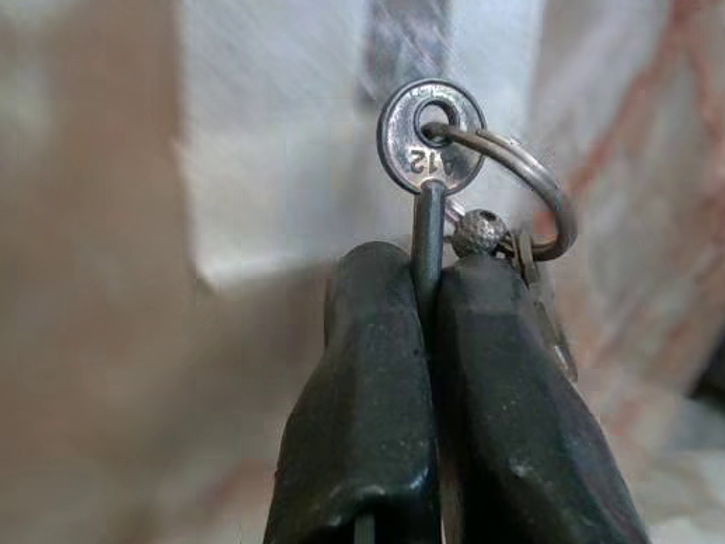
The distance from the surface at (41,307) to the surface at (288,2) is 0.064 m.
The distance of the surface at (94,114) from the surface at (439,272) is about 0.059 m.
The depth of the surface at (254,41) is 0.093 m.
